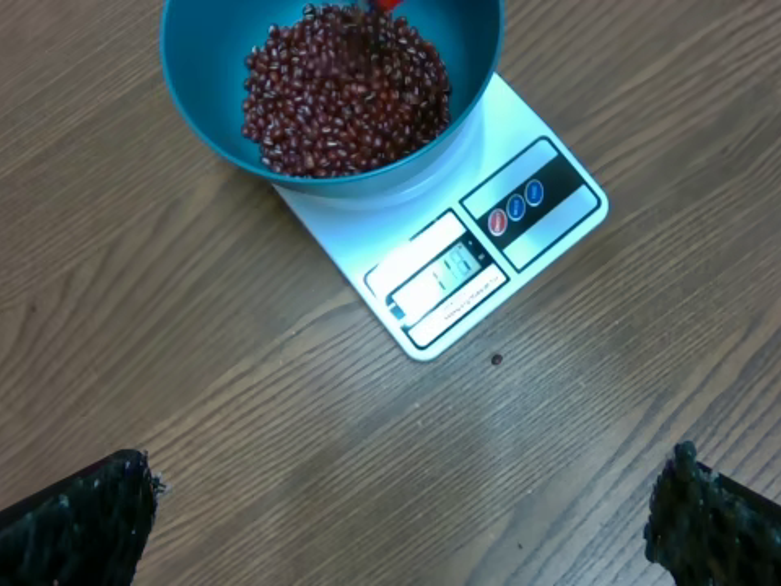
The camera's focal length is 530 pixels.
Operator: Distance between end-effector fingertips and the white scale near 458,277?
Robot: around 219mm
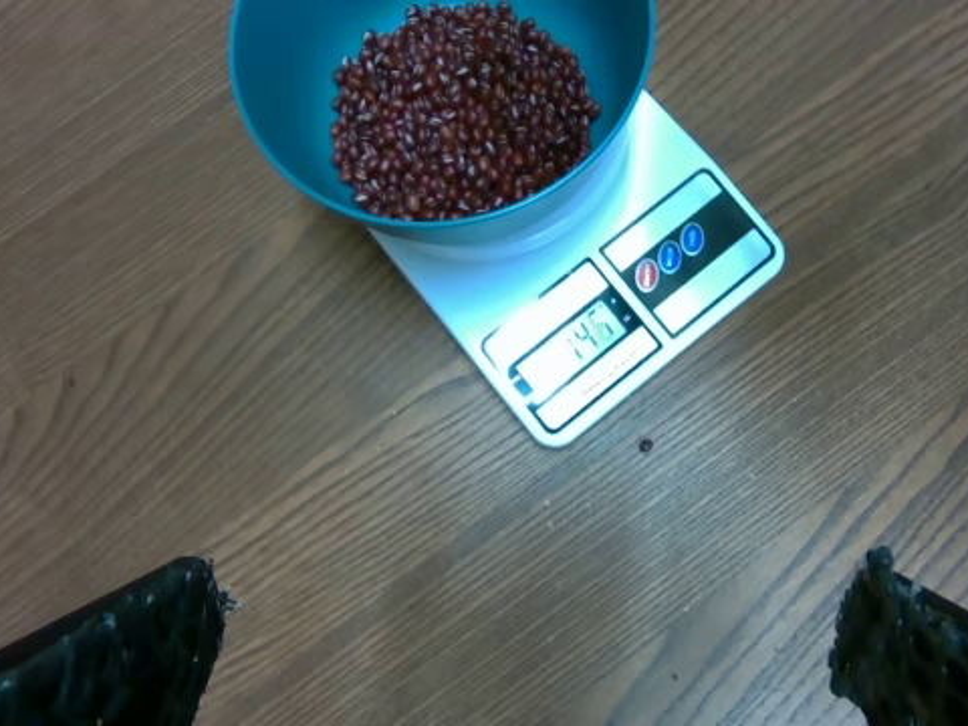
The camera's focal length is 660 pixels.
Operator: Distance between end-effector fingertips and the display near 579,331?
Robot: around 220mm
